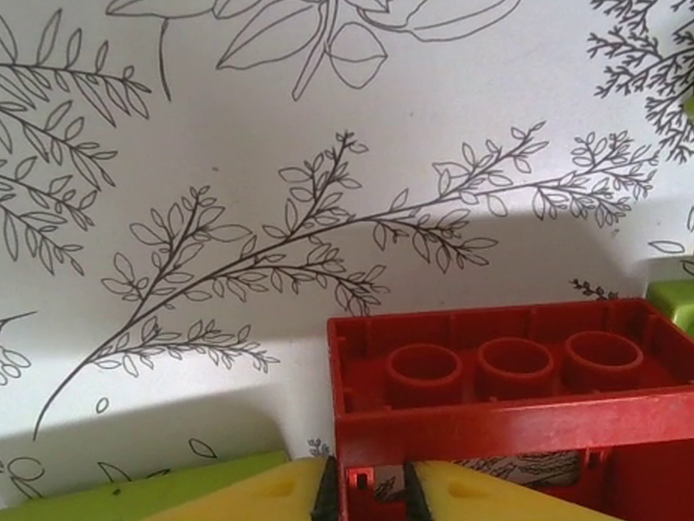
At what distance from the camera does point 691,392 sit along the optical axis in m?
0.088

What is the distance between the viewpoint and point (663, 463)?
109mm

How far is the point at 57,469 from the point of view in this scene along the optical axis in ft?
0.403

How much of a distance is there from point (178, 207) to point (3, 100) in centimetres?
3.1

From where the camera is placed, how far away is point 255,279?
108 mm

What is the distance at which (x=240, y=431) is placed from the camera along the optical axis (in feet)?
0.401

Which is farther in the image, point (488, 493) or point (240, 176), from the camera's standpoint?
point (240, 176)

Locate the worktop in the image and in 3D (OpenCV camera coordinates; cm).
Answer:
(176,134), at (-2.8, -2.0, 9.7)

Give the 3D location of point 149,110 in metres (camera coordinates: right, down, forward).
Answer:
(-0.032, -0.024, 0.095)

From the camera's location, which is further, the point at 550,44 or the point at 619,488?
the point at 619,488

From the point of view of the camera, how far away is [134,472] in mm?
125

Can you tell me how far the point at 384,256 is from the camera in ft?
0.355

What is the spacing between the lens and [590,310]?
0.368 ft

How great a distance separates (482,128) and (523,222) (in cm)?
2.0

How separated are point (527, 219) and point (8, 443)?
11.2 cm

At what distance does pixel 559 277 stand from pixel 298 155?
55 mm

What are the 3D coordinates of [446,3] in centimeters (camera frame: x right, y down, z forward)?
(1.5, -4.0, 9.1)

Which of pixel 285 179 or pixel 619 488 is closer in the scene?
pixel 285 179
